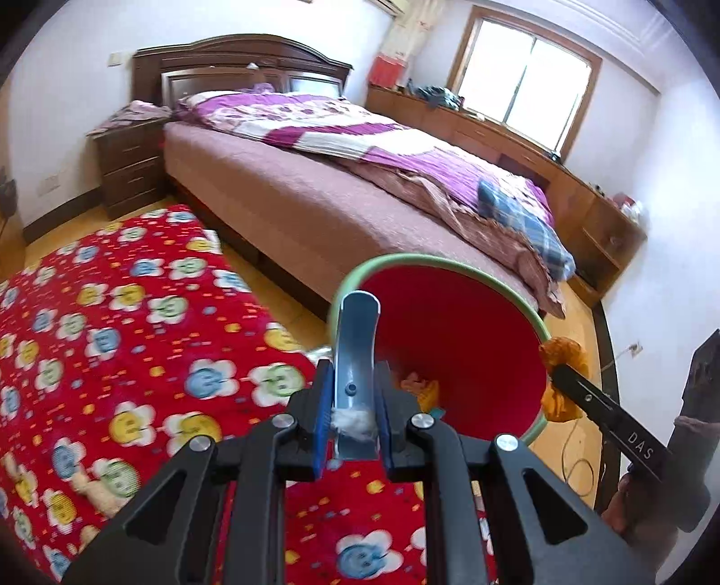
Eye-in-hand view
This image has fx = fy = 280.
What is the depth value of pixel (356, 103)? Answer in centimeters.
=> Close to 262.7cm.
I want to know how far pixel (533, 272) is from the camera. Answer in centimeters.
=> Approximately 56.0cm.
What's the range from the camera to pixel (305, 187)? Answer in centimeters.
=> It's 73.3cm away.
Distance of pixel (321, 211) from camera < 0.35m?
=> nope
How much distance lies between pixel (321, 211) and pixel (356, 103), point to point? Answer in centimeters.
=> Straight line: 279.0cm.
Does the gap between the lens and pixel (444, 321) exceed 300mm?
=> yep
